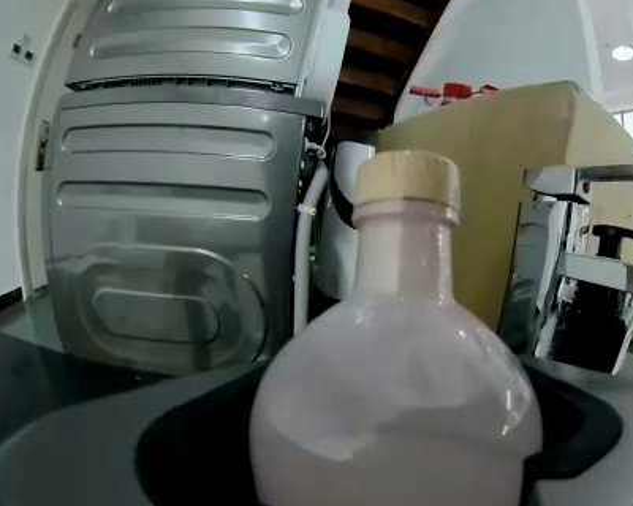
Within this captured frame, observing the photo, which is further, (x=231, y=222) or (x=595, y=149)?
(x=231, y=222)

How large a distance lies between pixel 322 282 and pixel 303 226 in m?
0.786

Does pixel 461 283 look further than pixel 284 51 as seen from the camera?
No

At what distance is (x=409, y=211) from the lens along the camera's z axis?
0.075 m

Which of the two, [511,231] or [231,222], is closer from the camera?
[511,231]

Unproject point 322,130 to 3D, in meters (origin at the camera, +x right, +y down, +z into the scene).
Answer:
(0.002, -0.225, 0.416)

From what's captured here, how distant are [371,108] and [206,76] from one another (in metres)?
1.759

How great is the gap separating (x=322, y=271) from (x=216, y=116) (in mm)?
892

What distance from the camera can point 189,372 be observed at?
0.429 m

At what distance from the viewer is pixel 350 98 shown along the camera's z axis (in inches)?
66.46

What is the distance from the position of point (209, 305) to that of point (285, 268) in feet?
0.474

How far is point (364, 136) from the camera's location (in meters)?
0.996

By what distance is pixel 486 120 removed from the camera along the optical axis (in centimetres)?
21.4

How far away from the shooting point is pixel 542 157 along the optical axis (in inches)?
5.94

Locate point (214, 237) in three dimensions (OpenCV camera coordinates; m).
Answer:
(-0.161, -0.022, 0.385)

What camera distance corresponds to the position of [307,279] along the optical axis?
41.7 cm

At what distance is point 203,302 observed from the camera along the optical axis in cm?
40.5

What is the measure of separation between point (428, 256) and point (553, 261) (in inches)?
4.47

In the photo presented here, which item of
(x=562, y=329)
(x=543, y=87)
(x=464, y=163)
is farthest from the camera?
(x=464, y=163)

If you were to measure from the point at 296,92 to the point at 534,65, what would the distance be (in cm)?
94.6

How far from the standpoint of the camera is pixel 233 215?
1.249 ft

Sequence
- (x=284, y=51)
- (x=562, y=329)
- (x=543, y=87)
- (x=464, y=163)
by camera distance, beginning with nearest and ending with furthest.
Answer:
(x=562, y=329) → (x=543, y=87) → (x=464, y=163) → (x=284, y=51)

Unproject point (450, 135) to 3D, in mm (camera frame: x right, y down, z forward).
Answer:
(182, -172, 280)
